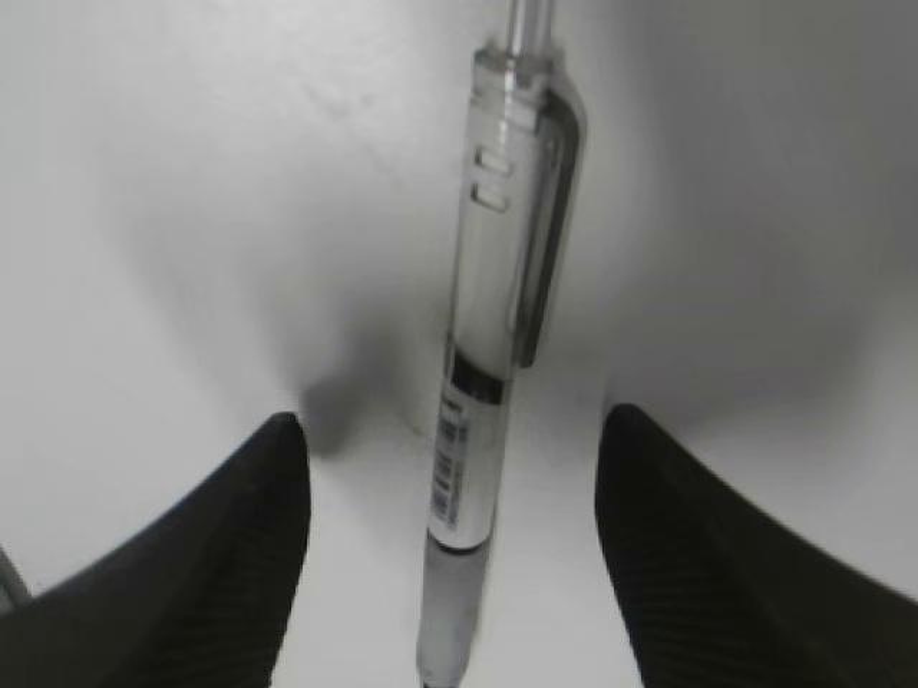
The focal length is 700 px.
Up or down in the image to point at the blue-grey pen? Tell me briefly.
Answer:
Up.
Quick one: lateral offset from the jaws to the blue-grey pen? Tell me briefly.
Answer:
Best guess: 0.4 inches to the right.
